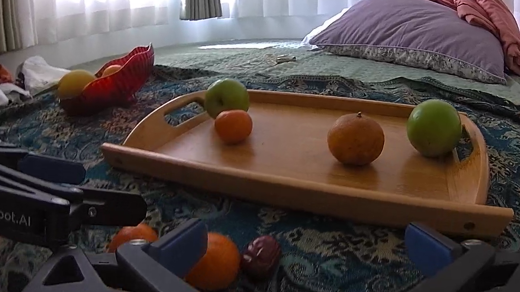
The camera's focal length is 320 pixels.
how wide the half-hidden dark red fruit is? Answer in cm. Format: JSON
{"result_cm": 2.2}
